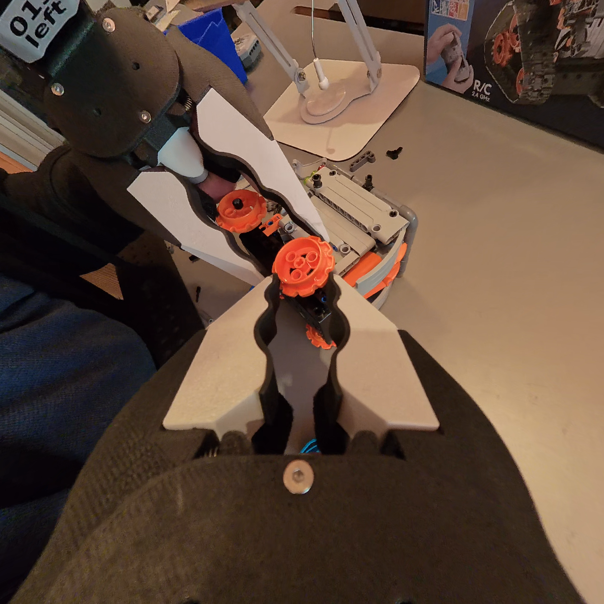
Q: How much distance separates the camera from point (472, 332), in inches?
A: 9 in.
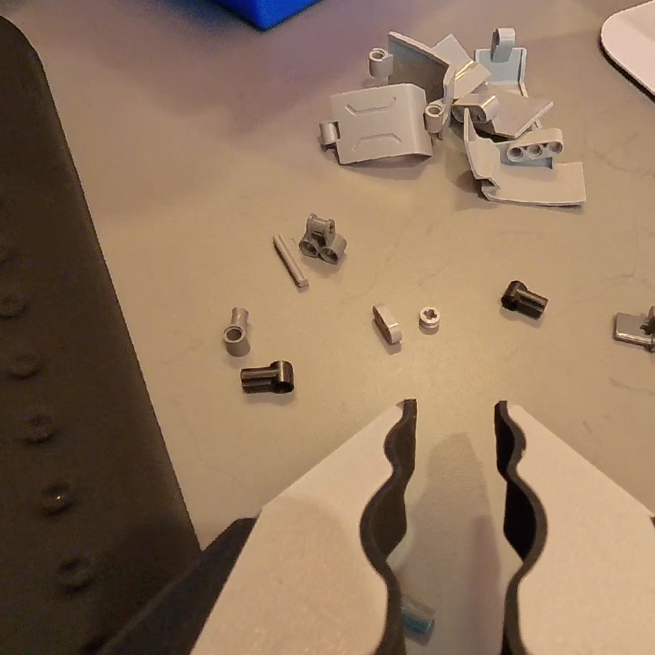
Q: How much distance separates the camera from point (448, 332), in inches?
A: 8 in.
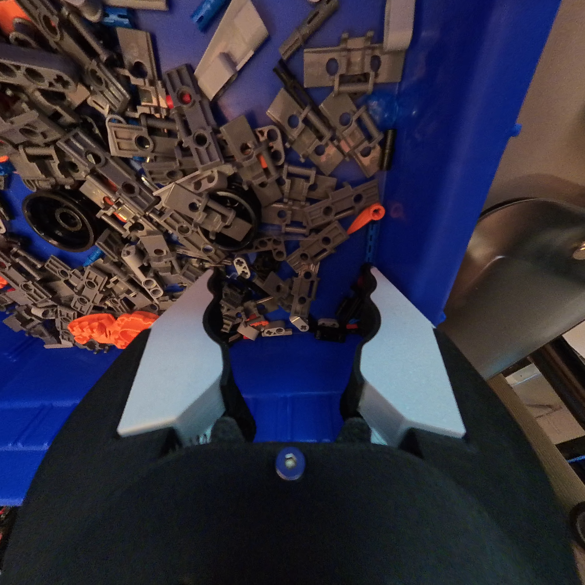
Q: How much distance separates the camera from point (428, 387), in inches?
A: 3 in.
